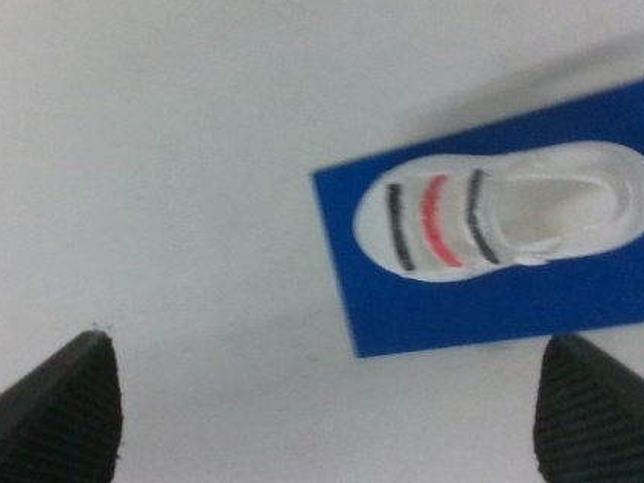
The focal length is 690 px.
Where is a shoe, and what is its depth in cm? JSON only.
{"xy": [463, 217], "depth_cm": 31.7}
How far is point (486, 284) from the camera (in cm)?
33.2
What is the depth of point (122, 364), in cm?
45.7
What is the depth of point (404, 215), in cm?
33.4
